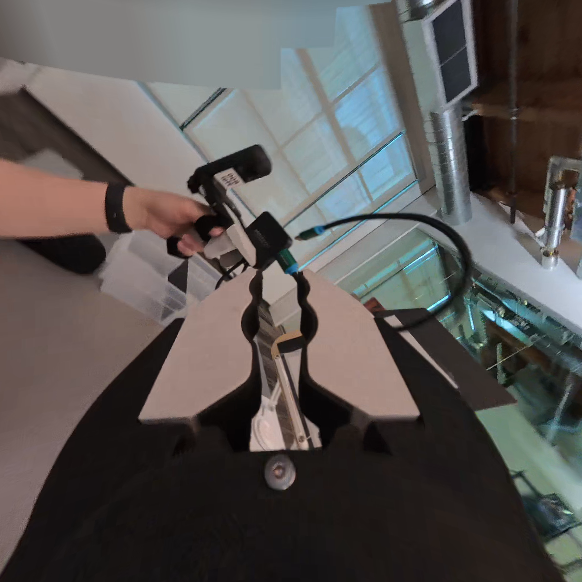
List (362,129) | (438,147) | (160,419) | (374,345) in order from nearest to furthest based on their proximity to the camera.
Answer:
(160,419) < (374,345) < (438,147) < (362,129)

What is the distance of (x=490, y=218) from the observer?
10.436 feet

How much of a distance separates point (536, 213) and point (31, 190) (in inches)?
157.68

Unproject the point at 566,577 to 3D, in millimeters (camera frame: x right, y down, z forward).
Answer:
(4120, 4297, 4170)

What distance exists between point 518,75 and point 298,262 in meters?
2.887

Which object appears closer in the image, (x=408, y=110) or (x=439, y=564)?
(x=439, y=564)

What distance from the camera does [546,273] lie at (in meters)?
2.558

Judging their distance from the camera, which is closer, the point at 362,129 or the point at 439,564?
the point at 439,564

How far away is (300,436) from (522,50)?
3.482 meters

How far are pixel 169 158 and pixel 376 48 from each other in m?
2.342

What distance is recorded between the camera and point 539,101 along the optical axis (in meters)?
2.164

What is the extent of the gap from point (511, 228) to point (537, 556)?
3.851m

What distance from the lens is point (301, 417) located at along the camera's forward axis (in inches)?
20.80

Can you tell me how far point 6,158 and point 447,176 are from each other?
3.656 metres

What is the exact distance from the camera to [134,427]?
6.1 centimetres

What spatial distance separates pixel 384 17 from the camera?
2475mm

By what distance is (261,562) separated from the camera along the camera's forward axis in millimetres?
40

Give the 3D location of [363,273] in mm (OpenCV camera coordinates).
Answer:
(1059, -262, 3936)

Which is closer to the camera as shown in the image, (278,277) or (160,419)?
(160,419)

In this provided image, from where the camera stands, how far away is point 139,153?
2.479 meters

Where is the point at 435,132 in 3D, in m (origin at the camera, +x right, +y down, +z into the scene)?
(1.386, -1.528, 2.585)

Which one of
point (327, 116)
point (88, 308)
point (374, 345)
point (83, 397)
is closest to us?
point (374, 345)

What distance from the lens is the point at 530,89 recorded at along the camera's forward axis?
2.277 meters
